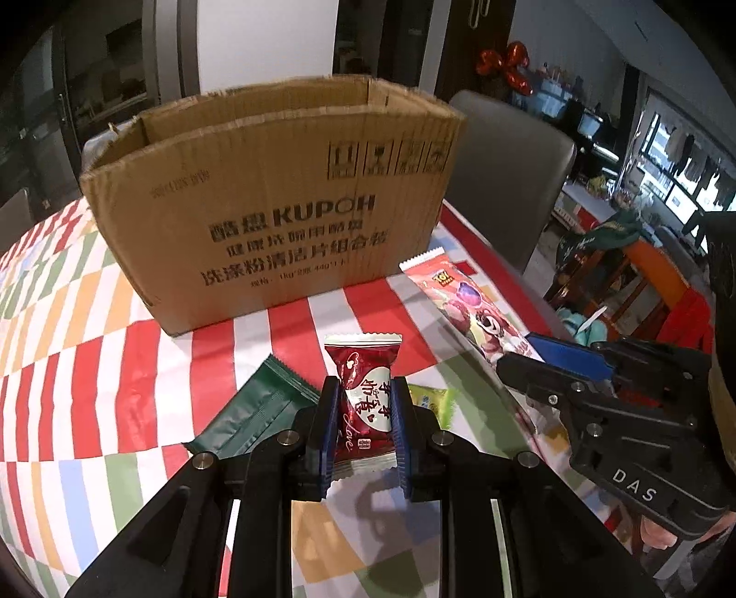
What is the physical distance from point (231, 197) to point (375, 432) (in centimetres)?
13.1

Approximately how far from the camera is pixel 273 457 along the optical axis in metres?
0.067

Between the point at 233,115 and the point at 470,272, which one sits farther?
the point at 470,272

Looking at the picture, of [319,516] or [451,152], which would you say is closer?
[319,516]

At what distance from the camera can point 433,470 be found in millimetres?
67

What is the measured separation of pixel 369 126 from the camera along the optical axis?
0.128 meters

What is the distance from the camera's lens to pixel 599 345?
0.121 metres

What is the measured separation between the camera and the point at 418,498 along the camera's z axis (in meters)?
0.065

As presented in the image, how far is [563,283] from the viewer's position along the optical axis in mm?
367

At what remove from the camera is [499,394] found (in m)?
0.188

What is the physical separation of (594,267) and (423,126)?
1.584 feet

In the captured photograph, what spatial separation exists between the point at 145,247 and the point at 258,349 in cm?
10.7

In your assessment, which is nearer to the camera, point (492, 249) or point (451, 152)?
point (451, 152)

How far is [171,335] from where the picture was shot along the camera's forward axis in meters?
0.184

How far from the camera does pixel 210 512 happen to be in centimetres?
4.7

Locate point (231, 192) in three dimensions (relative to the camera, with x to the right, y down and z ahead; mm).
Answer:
(-69, -55, 126)

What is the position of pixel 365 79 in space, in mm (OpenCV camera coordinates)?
(-2, -215, 216)

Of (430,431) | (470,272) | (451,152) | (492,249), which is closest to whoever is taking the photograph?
(430,431)

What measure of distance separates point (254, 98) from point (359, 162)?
0.148 metres

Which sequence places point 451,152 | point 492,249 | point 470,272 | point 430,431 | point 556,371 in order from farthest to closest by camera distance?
point 492,249 > point 470,272 > point 451,152 > point 556,371 > point 430,431

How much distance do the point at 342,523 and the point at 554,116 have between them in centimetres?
362.7

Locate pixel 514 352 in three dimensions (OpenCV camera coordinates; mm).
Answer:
(74, 26, 127)

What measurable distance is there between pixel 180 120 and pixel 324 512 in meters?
0.317
